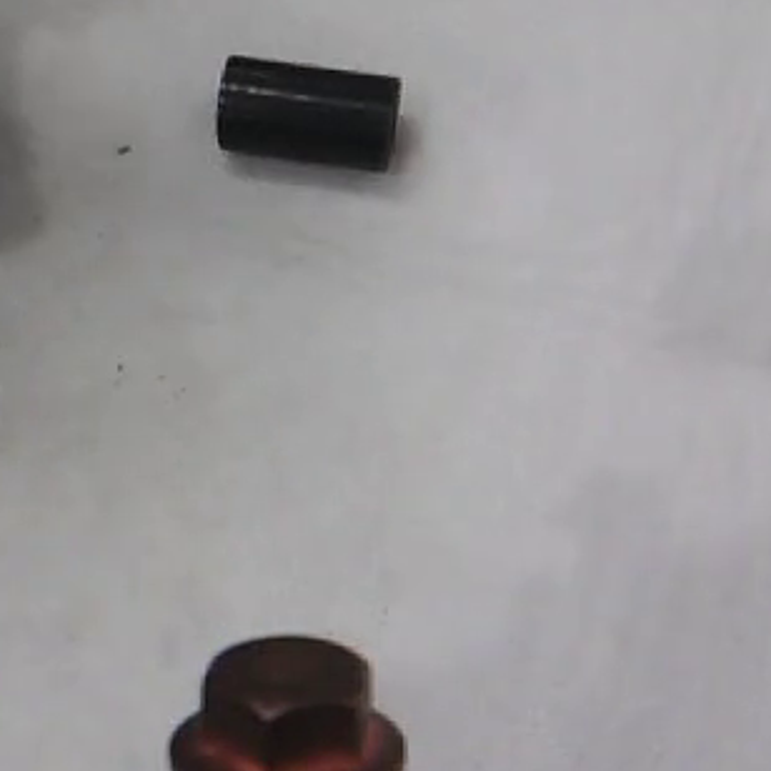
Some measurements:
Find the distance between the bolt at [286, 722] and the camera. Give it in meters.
0.091 meters
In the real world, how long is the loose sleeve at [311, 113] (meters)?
0.033 meters
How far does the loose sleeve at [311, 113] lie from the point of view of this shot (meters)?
0.225 meters
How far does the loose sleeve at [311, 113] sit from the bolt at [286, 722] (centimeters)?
16.1 centimeters
